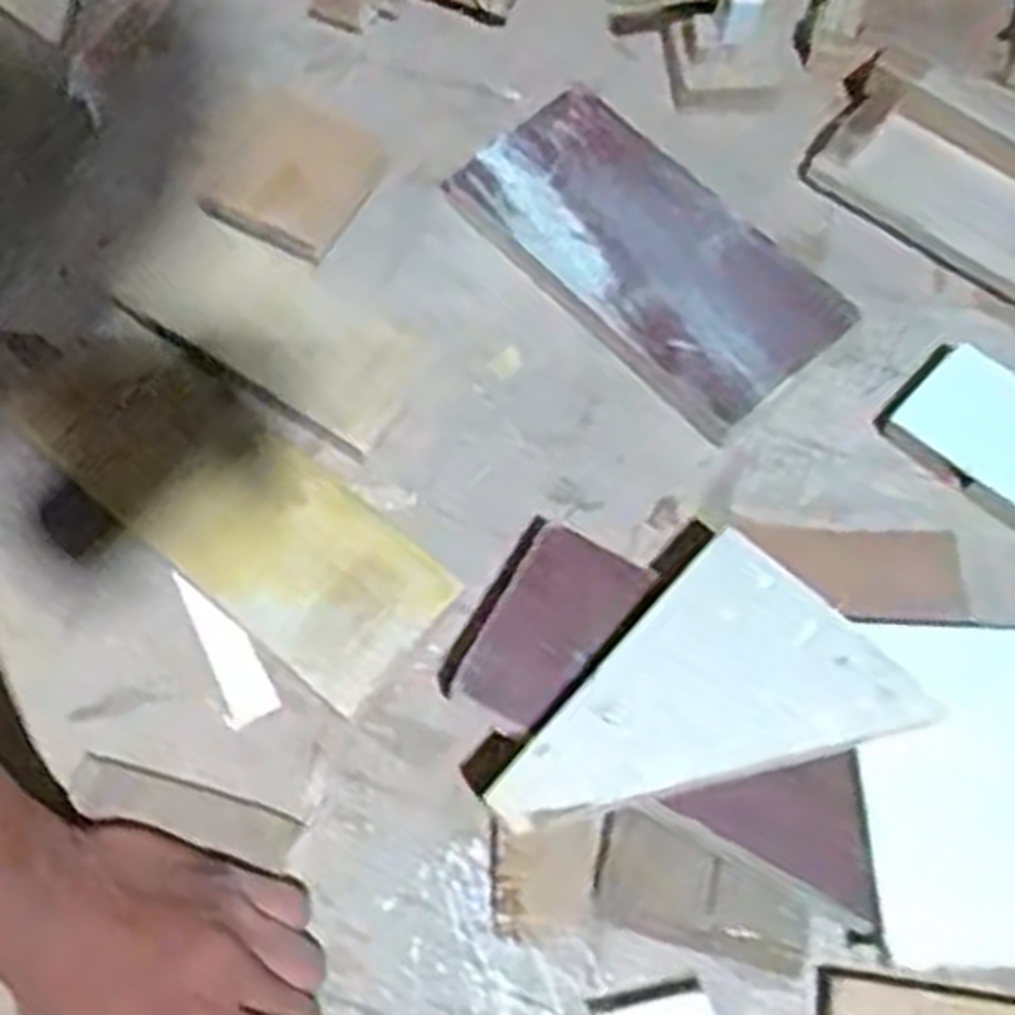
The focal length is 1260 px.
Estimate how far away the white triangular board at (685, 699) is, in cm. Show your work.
Edges: (770, 555), (523, 829)
Actual span ≈ 14.4 cm
Apparent span = sqrt((770 - 523)^2 + (829 - 555)^2) = 369 px
Depth = focal length * actual span / apparent span = 1260 * 14.4 / 369 = 49.2 cm
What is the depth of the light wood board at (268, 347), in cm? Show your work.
Edges: (140, 239), (403, 408)
Actual span ≈ 15.6 cm
Apparent span = sqrt((403 - 140)^2 + (408 - 239)^2) = 313 px
Depth = focal length * actual span / apparent span = 1260 * 15.6 / 313 = 62.8 cm
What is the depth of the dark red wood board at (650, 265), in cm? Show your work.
Edges: (512, 128), (787, 379)
Actual span ≈ 18.2 cm
Apparent span = sqrt((787 - 512)^2 + (379 - 128)^2) = 372 px
Depth = focal length * actual span / apparent span = 1260 * 18.2 / 372 = 61.6 cm
